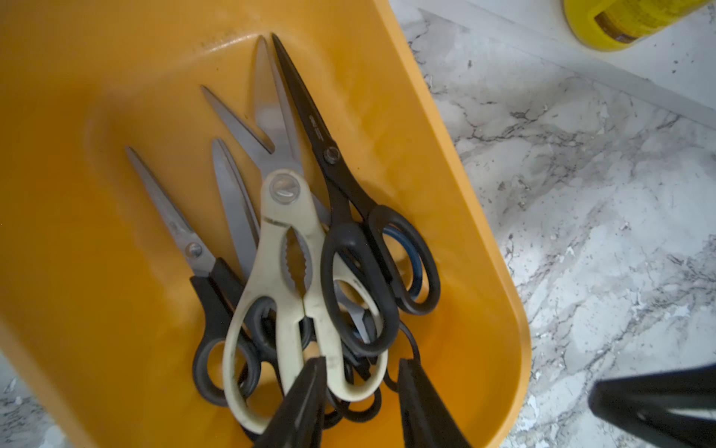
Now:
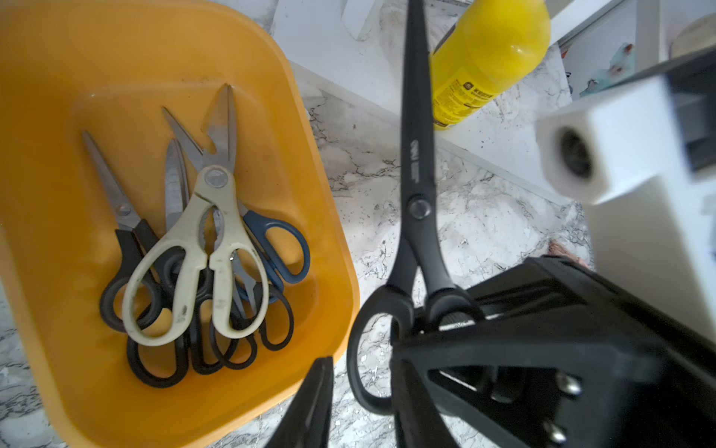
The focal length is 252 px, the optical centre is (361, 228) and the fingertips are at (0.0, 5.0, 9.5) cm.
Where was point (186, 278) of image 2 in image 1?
[287, 339]
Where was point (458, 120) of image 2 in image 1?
[664, 25]
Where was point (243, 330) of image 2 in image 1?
[365, 388]
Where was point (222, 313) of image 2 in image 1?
[336, 374]
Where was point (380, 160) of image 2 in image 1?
[507, 114]
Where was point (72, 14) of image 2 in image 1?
out of view
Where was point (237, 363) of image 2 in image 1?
[359, 412]
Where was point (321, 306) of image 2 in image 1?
[445, 323]
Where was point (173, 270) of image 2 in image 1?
[263, 318]
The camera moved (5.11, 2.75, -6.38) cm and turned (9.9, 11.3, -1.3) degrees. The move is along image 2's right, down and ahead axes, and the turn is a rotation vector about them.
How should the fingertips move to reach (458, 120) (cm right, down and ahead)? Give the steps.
Same point in image 1: (664, 25)
Lens distortion: small
Corrected for the turn = (664, 25) rotated by (-9.9, -11.3, 1.3) degrees = (547, 119)
Parallax in x = 547 - 458 = 89 px
Pixels from centre = 547 - 361 = 186 px
Depth = (focal length * move right - pixels from centre * move ahead) / parallax = (252 * 5.11 - 186 * (-6.38)) / 89 = (1287.72 - (-1186.68)) / 89 = 2474.4 / 89 = 27.8 cm
Right of the camera ≈ 10.8 cm
Down from the camera ≈ -11.2 cm
Offset = (right, down, depth) - fingertips = (10.8, -11.2, 27.8) - (0.0, 5.0, 9.5) = (10.8, -16.2, 18.3) cm
Is that point where the fingertips would close? no
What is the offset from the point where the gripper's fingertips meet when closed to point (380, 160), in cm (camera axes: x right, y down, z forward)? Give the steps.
Same point in image 1: (507, 114)
Lens distortion: small
Corrected for the turn = (507, 114) rotated by (-9.9, -11.3, 1.3) degrees = (442, 173)
Parallax in x = 442 - 380 = 62 px
Pixels from centre = 442 - 361 = 81 px
Depth = (focal length * move right - pixels from centre * move ahead) / parallax = (252 * 5.11 - 81 * (-6.38)) / 62 = (1287.72 - (-516.78)) / 62 = 1804.5 / 62 = 29.1 cm
Right of the camera ≈ 2.2 cm
Down from the camera ≈ -7.3 cm
Offset = (right, down, depth) - fingertips = (2.2, -7.3, 29.1) - (0.0, 5.0, 9.5) = (2.2, -12.3, 19.6) cm
Is that point where the fingertips would close? no
